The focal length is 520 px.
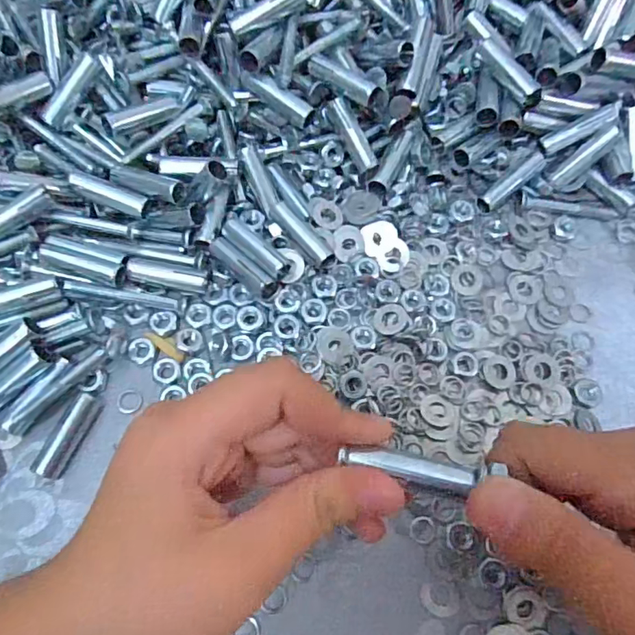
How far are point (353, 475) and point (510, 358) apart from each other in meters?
0.134

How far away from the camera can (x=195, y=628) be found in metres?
0.145

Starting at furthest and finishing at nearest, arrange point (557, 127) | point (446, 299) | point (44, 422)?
1. point (557, 127)
2. point (446, 299)
3. point (44, 422)

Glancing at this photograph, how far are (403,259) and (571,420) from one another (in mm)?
110

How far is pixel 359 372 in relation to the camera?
244 millimetres

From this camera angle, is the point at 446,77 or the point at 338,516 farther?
the point at 446,77

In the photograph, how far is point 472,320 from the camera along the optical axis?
0.866ft

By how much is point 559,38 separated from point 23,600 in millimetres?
358

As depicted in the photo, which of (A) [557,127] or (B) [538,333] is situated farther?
(A) [557,127]

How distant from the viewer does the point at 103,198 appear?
0.867ft

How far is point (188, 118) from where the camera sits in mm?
280

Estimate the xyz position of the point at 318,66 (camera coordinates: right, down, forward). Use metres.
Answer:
(0.000, -0.129, 0.278)

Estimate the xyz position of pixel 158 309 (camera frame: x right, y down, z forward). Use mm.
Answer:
(-79, -3, 257)

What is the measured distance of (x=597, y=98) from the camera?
29.2 cm

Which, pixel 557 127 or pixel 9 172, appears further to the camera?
pixel 557 127

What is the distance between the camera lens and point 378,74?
0.286m

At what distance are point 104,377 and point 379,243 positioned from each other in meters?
0.151

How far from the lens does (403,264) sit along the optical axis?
268mm

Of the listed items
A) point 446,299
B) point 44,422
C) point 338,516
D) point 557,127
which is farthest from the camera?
point 557,127

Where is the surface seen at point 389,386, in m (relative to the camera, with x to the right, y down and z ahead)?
(0.034, 0.033, 0.244)

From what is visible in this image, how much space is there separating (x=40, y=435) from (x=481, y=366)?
8.24 inches

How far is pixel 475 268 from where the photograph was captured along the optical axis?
27.1 centimetres

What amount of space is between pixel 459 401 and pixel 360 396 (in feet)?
0.158
